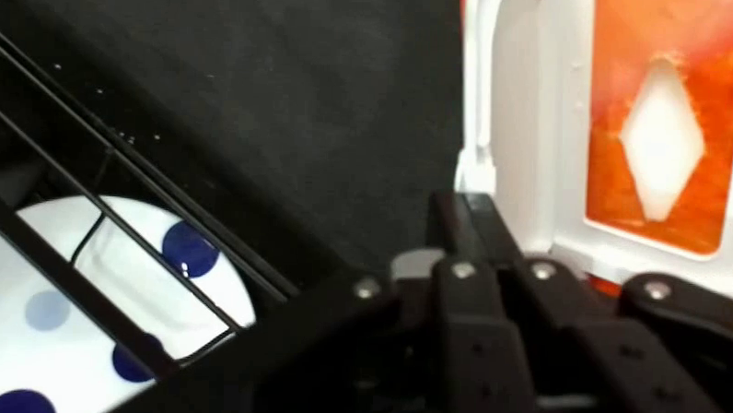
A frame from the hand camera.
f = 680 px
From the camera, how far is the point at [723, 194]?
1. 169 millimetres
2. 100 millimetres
1. 169 millimetres

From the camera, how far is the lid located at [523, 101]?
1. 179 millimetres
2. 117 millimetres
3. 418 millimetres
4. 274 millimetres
1. 179 millimetres

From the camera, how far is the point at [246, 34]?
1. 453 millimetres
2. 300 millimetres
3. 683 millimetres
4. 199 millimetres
2. 300 millimetres

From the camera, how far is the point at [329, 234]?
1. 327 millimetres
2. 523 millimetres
1. 327 millimetres

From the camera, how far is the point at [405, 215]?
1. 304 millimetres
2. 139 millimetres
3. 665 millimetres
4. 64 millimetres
1. 304 millimetres

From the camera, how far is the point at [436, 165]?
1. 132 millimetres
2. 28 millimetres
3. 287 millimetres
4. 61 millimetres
3. 287 millimetres

